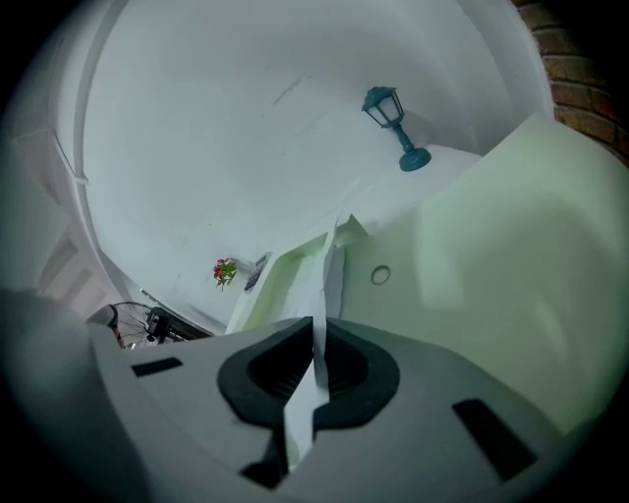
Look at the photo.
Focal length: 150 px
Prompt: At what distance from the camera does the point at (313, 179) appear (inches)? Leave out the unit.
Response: 14.4

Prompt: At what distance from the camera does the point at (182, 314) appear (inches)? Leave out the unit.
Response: 49.3

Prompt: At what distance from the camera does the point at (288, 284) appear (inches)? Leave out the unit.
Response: 11.5

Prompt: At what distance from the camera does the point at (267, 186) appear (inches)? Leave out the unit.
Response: 15.1

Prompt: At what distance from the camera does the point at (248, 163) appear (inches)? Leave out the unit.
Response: 13.6

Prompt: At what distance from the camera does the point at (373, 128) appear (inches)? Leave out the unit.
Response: 10.8

